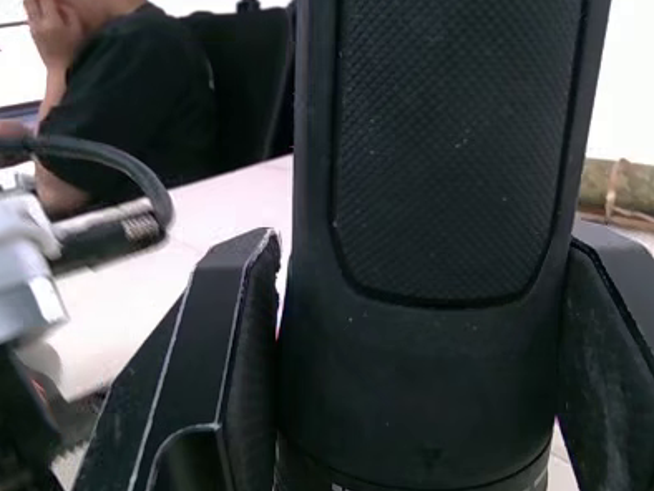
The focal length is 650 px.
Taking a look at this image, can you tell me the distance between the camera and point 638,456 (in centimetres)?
6.4

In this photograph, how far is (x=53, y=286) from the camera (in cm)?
13.0

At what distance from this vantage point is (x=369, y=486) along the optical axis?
0.263 ft

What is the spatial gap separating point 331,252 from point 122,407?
0.027 meters

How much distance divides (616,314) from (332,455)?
3.7cm

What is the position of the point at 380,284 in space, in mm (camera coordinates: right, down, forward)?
(6, 4, 73)

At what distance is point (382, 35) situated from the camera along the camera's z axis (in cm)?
6.5

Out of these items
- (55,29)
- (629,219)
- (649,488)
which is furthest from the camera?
(55,29)

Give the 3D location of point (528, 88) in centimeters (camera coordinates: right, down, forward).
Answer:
(2.1, -1.6, 6.5)

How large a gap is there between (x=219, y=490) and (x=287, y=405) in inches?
0.86

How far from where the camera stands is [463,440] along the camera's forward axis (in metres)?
0.076

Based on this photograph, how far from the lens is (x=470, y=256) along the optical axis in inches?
2.78

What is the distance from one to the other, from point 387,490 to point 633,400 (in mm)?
31

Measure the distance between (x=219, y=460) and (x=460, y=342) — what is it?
29 mm

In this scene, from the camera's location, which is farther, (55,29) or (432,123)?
(55,29)

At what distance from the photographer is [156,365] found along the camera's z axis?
0.067 meters

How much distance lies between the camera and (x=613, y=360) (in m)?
0.069

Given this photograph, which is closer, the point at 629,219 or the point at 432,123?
the point at 432,123

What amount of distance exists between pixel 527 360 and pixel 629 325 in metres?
0.013

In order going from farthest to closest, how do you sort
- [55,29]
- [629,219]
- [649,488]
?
[55,29] → [629,219] → [649,488]

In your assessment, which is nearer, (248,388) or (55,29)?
(248,388)

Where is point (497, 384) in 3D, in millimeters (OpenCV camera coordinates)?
(20, 16, 75)

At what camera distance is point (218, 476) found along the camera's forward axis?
62mm
